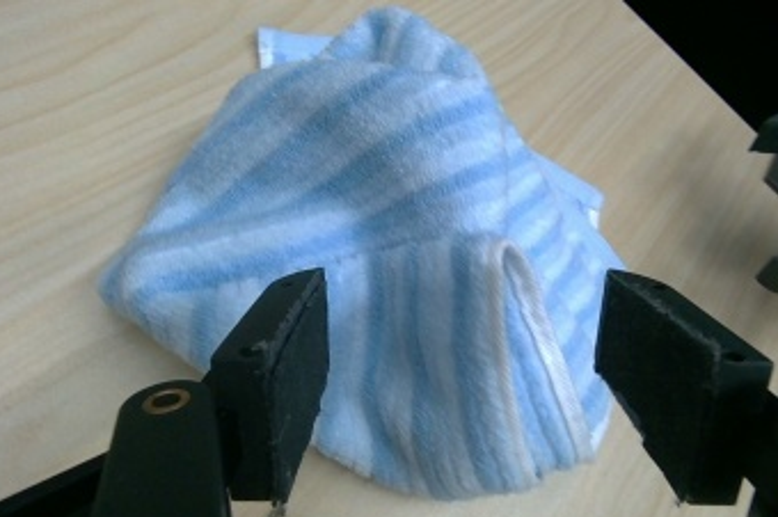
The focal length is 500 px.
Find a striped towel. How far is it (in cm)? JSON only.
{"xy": [362, 172], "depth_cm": 15.7}
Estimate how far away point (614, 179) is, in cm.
29.0
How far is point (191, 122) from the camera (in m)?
0.206
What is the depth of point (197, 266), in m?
0.155
